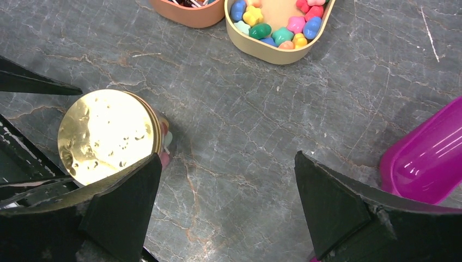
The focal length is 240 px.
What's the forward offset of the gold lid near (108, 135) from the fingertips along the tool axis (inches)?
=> 1.4 in
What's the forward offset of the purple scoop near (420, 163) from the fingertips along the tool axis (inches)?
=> 1.6 in
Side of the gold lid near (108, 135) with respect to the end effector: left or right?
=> Left
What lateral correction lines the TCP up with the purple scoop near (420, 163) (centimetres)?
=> Right by 19.0 cm
